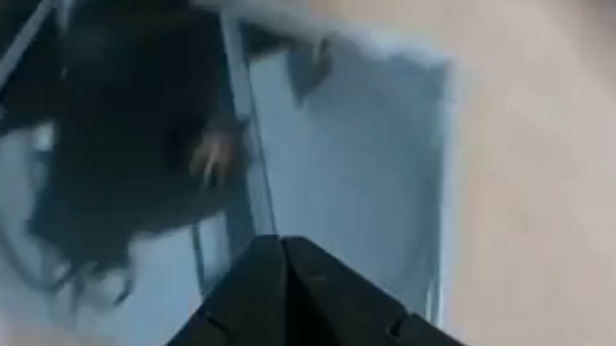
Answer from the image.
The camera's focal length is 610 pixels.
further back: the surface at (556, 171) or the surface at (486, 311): the surface at (556, 171)
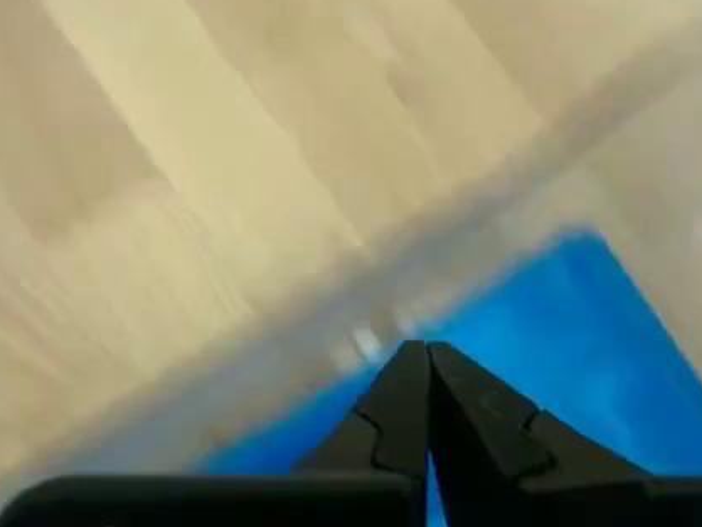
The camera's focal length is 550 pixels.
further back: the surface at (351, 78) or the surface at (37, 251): the surface at (351, 78)
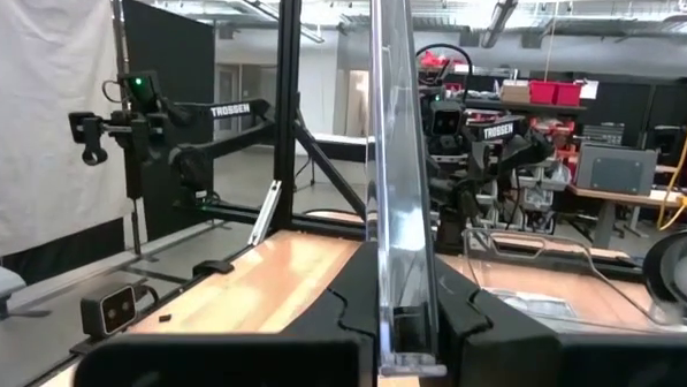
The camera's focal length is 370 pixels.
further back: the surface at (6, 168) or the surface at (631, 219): the surface at (631, 219)
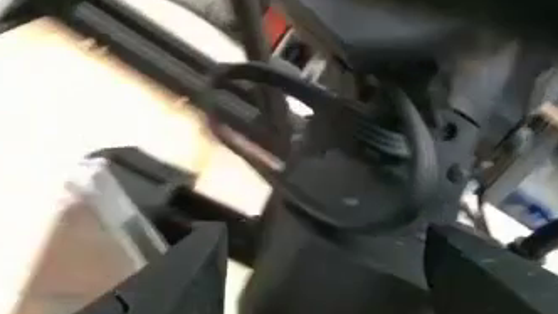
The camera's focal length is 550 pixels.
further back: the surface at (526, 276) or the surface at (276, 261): the surface at (276, 261)
